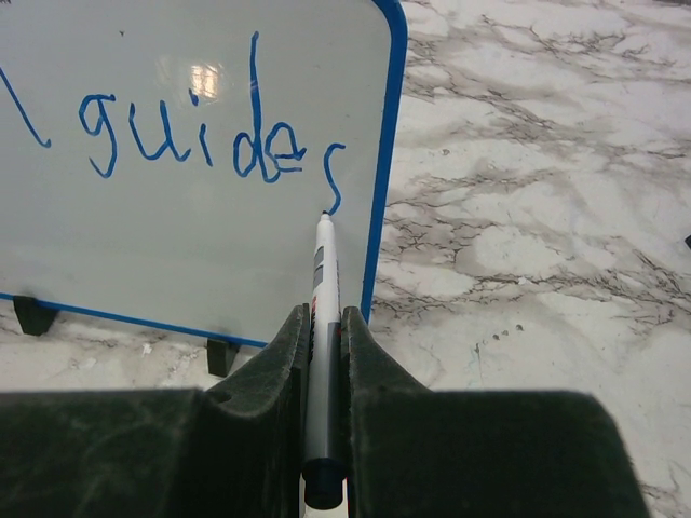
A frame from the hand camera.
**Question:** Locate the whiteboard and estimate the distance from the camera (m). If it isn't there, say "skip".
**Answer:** <194, 248>, 0.229 m

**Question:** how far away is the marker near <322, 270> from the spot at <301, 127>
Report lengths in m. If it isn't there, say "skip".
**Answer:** 0.059 m

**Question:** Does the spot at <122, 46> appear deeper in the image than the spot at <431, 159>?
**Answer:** No

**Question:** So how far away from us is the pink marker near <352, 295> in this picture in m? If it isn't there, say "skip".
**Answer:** skip

